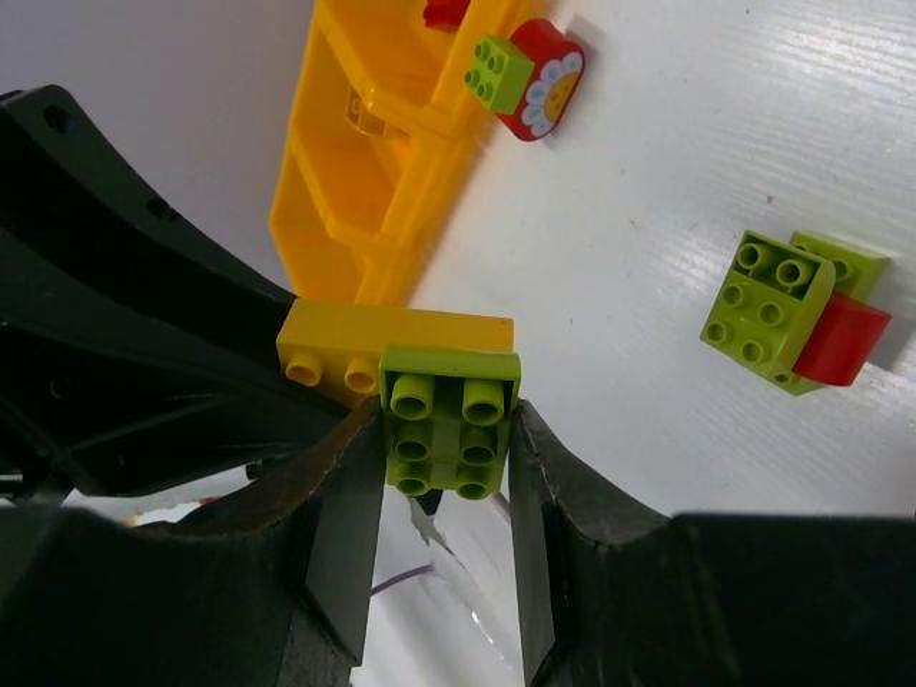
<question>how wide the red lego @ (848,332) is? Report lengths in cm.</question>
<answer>approximately 2.4 centimeters</answer>
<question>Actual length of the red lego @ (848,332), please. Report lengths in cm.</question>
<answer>approximately 3.3 centimeters</answer>
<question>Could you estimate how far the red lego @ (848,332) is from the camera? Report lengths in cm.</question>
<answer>approximately 20.8 centimeters</answer>
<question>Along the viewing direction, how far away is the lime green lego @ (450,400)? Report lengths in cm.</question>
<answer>approximately 13.9 centimeters</answer>
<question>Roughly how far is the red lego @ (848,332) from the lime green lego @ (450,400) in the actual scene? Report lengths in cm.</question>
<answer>approximately 16.2 centimeters</answer>
